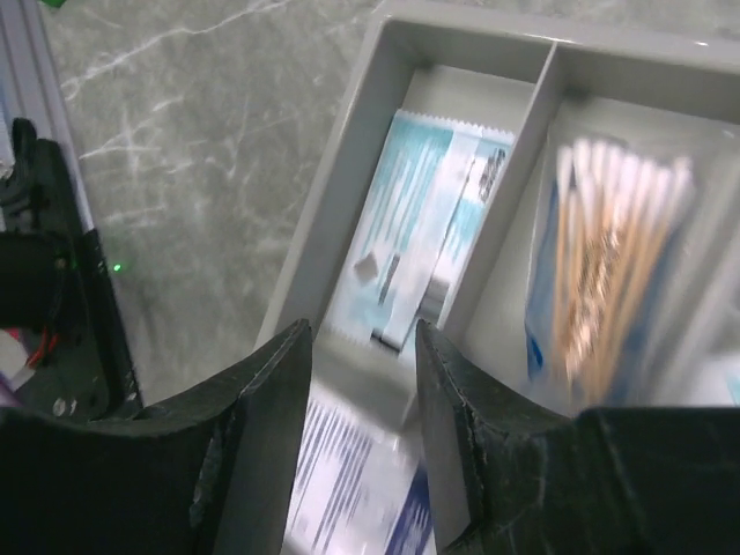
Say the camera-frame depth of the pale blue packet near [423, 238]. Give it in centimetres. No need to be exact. 19 centimetres
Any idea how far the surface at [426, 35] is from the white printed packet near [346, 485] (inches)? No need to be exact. 7 inches
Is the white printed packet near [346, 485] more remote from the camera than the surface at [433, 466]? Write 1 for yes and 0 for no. 1
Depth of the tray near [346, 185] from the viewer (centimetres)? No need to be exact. 20 centimetres
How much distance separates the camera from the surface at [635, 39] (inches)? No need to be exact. 5 inches
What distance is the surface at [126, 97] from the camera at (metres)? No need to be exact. 0.30 metres
